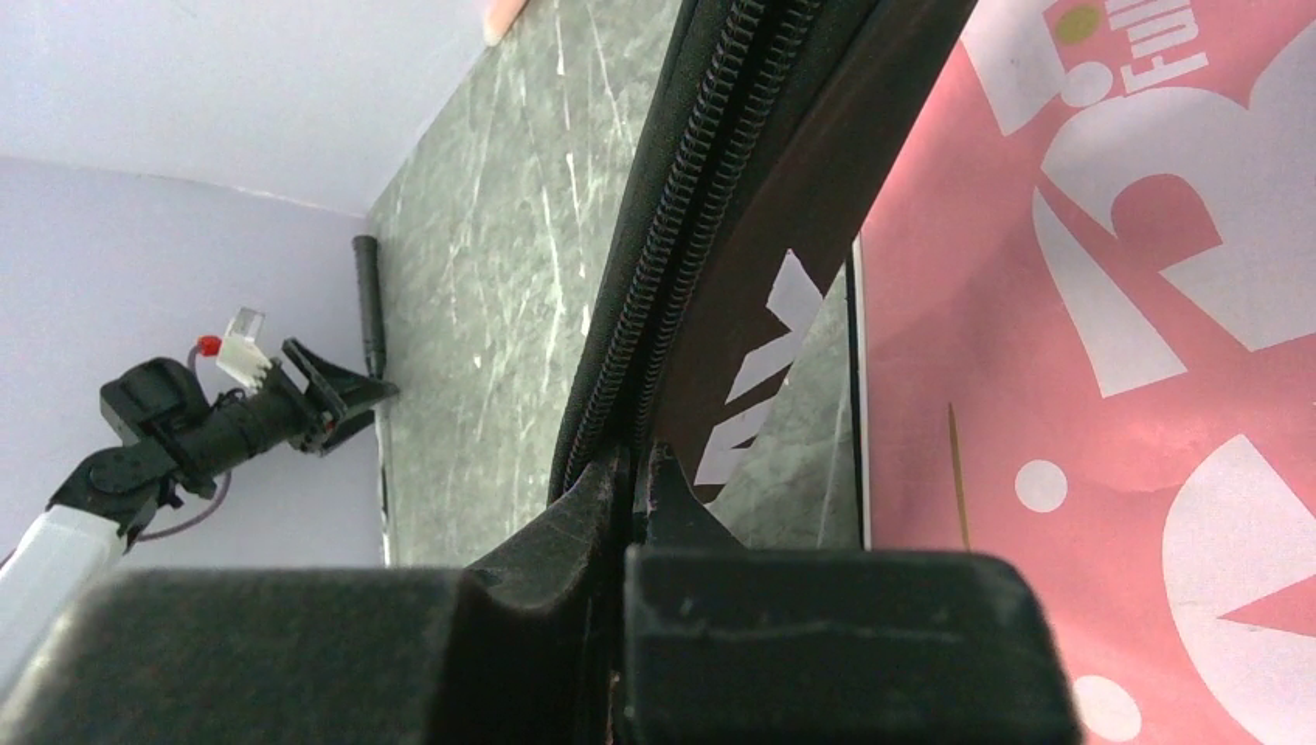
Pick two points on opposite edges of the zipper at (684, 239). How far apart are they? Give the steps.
Actual size ≈ 1.1 cm
Endpoints: (648, 225), (710, 250)
Size in pixels = √((710 - 648)² + (250 - 225)²) = 67 px
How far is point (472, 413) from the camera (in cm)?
59.5
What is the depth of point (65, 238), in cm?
70.0
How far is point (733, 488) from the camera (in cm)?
33.9
